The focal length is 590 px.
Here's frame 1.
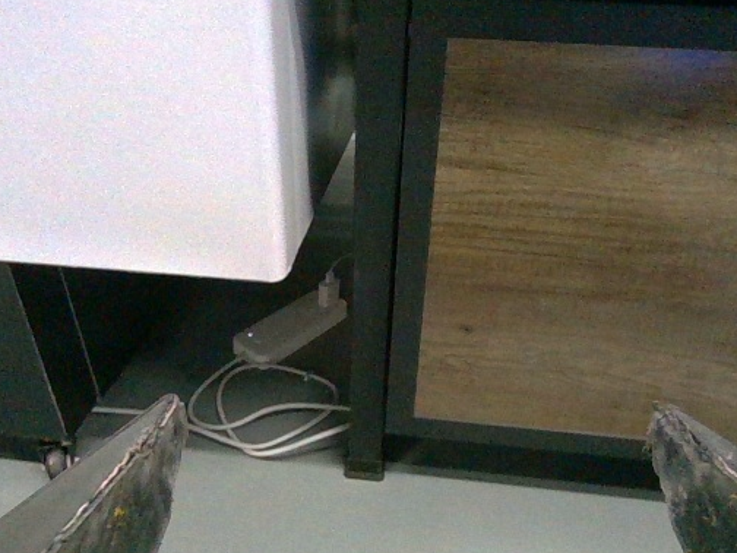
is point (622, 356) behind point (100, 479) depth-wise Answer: yes
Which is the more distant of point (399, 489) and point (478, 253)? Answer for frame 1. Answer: point (399, 489)
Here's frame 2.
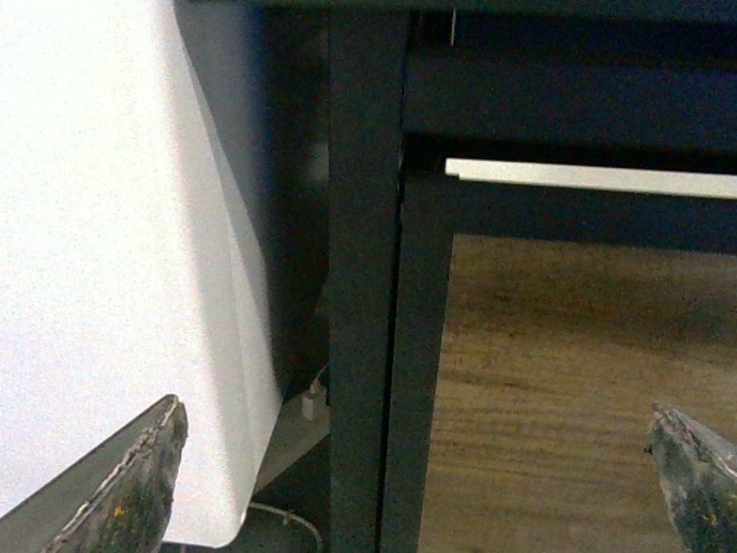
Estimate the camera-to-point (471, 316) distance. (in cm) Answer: ~32.5 cm
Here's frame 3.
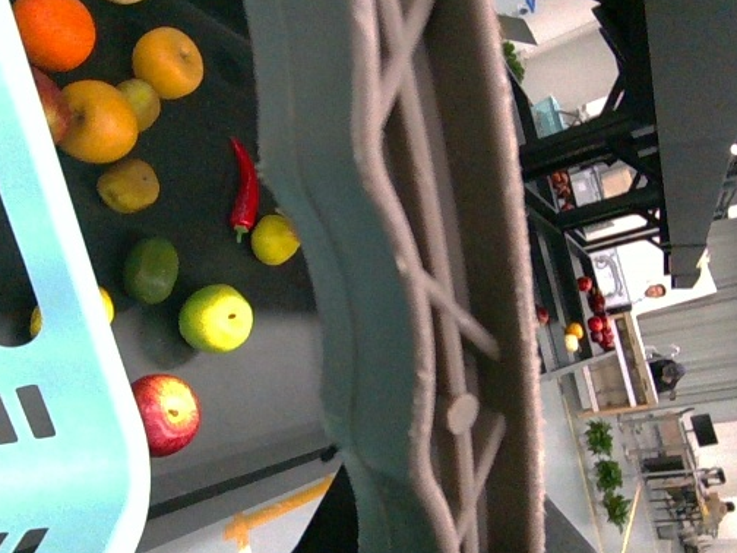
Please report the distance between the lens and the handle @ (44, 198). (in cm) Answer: ~19.5 cm
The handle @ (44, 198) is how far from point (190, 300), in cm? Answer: ~46.5 cm
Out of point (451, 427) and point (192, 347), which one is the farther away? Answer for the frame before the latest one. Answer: point (451, 427)
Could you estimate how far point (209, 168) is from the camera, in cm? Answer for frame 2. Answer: ~28.9 cm
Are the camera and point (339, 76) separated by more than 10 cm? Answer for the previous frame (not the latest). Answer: yes
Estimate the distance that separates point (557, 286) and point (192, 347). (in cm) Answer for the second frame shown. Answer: ~19.6 cm
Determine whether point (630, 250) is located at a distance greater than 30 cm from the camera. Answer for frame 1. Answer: yes
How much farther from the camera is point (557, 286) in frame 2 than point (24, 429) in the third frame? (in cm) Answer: 9.0 cm
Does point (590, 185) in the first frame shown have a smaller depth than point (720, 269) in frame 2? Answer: no
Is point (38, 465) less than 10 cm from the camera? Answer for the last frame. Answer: no
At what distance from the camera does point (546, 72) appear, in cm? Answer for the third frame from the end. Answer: ~46.4 cm
